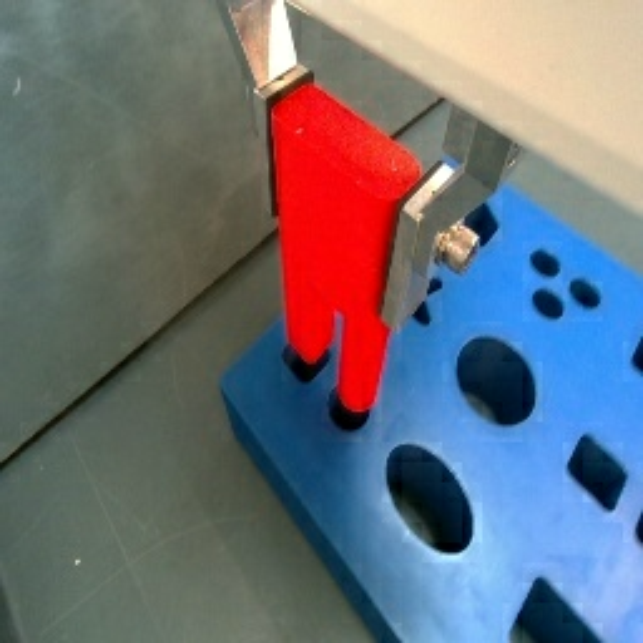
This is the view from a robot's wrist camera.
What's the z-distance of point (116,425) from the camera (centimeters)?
The depth is 25.7 cm.

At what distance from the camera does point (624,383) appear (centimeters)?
Approximately 21.4 cm.

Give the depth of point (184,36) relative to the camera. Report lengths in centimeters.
The depth is 28.1 cm.

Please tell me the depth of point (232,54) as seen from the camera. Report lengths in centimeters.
Approximately 30.0 cm.

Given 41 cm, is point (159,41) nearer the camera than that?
Yes.

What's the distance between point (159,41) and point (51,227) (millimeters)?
~121 mm

